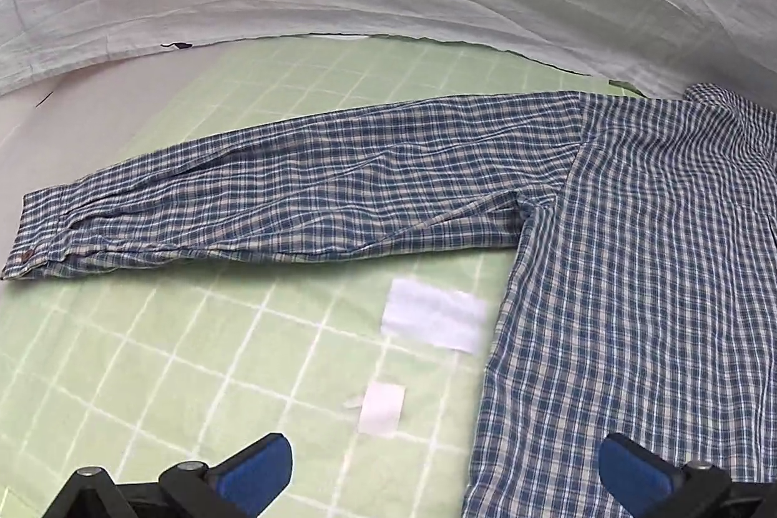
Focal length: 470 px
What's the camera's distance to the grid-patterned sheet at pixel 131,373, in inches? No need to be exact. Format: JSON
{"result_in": 9}
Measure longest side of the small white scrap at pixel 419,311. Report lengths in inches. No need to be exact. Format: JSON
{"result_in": 2}
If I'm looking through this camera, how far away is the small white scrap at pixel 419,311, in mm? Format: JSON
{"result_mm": 266}
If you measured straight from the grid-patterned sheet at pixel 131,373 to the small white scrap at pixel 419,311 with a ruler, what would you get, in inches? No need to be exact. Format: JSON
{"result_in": 7}
